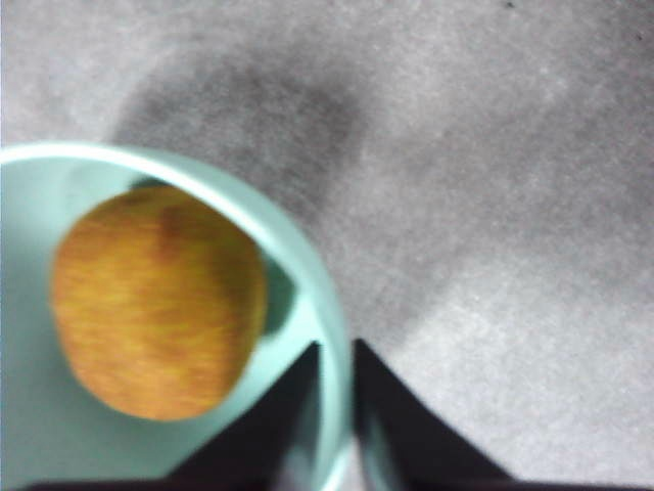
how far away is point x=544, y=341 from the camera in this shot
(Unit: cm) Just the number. 15.4
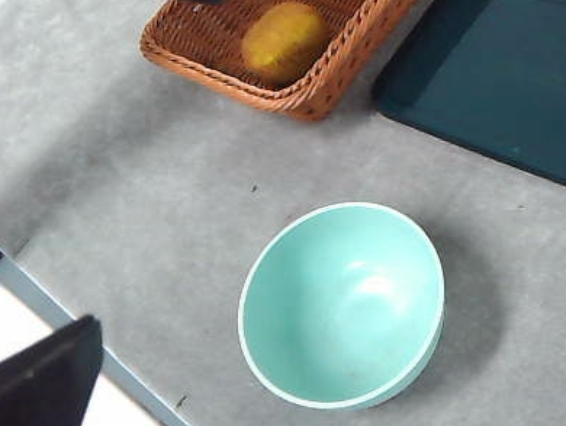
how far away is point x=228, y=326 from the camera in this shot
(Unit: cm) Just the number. 44.9
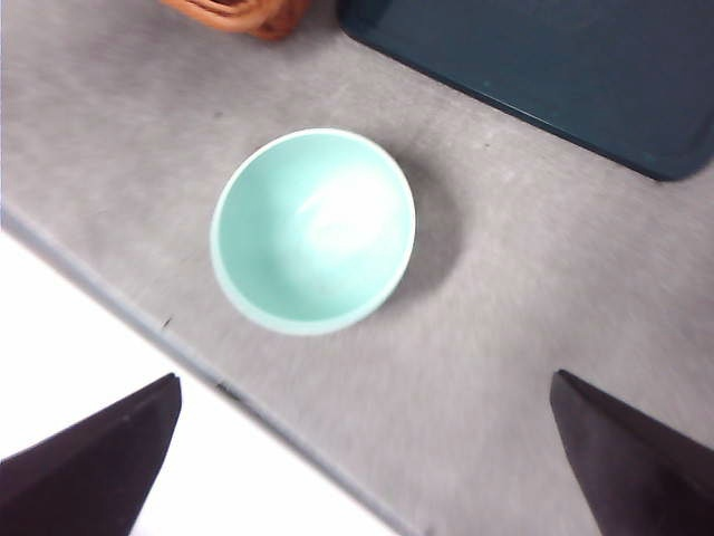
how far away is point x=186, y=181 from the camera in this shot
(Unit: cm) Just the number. 37.2
